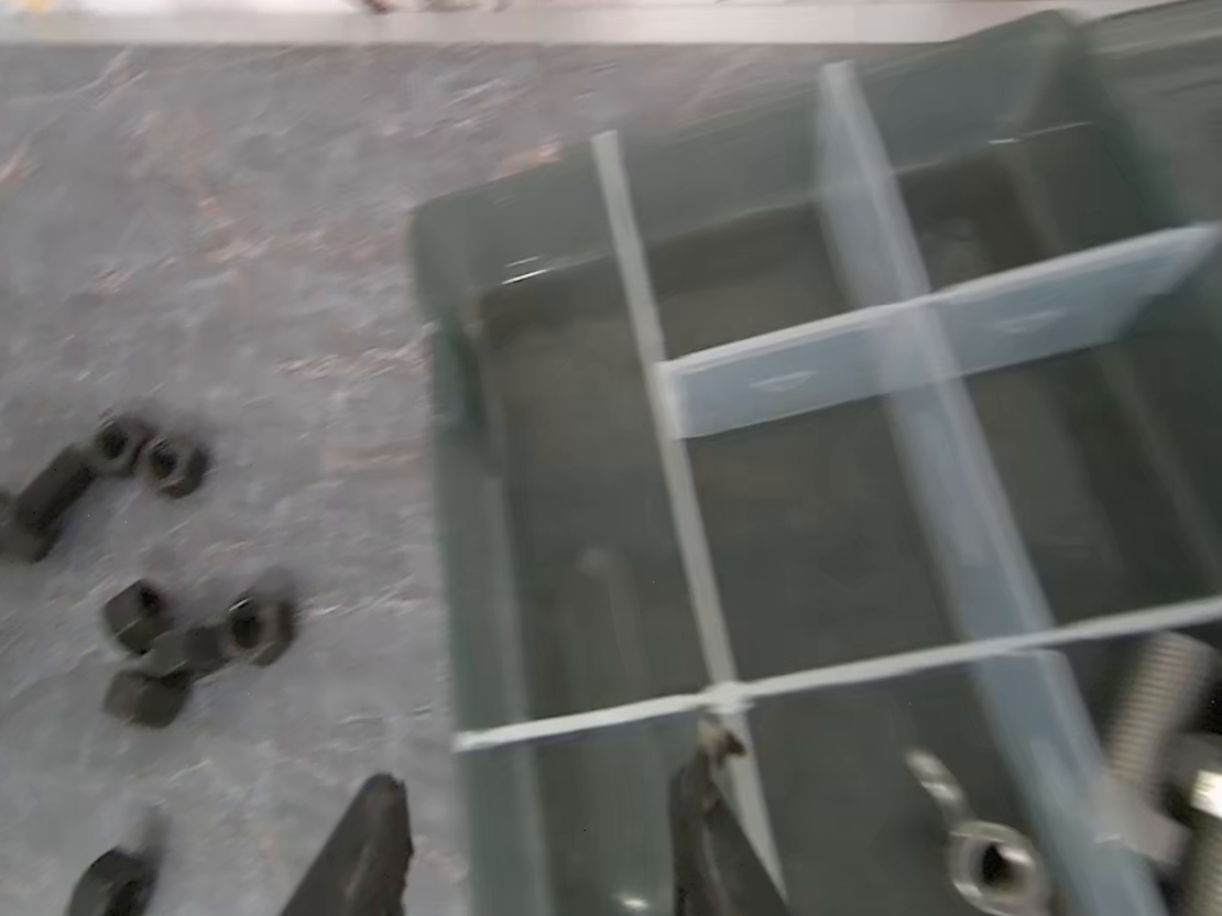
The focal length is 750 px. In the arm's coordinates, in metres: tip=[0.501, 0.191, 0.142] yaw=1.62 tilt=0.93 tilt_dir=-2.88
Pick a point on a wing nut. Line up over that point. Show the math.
Wing nut: pixel (990, 869)
Spot straight below the gripper: (644, 785)
Error right in the picture ≈ 0.078 m
Error up in the picture ≈ -0.016 m
Picture right, in the arm's axes = (cos(yaw), sin(yaw)) = (cos(1.62), sin(1.62)) = (-0.049, 0.999)
Picture up, in the arm's axes = (-sin(yaw), cos(yaw)) = (-0.999, -0.049)
Move = error right * picture right + error up * picture up = 0.078 * (-0.049, 0.999) + (-0.016) * (-0.999, -0.049) = (0.012, 0.079) m
Goal = tip + move = (0.501, 0.191) + (0.012, 0.079) = (0.513, 0.270) m
Length of the move = sqrt(0.012^2 + 0.079^2) = 0.080 m
Lined up already (within 0.02 m)? 0.080 >= 0.02, so no
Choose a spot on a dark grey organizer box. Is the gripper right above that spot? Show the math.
Dark grey organizer box: pixel (476, 560)
Spot straight below the gripper: (644, 785)
Error right in the picture ≈ -0.041 m
Error up in the picture ≈ 0.055 m
Picture right, in the arm's axes = (cos(yaw), sin(yaw)) = (cos(1.62), sin(1.62)) = (-0.049, 0.999)
Picture up, in the arm's axes = (-sin(yaw), cos(yaw)) = (-0.999, -0.049)
Move = error right * picture right + error up * picture up = -0.041 * (-0.049, 0.999) + 0.055 * (-0.999, -0.049) = (-0.053, -0.044) m
Goal = tip + move = (0.501, 0.191) + (-0.053, -0.044) = (0.448, 0.147) m
Length of the move = sqrt((-0.053)^2 + (-0.044)^2) = 0.069 m
Lined up (within 0.02 m)? 0.069 >= 0.02, so no
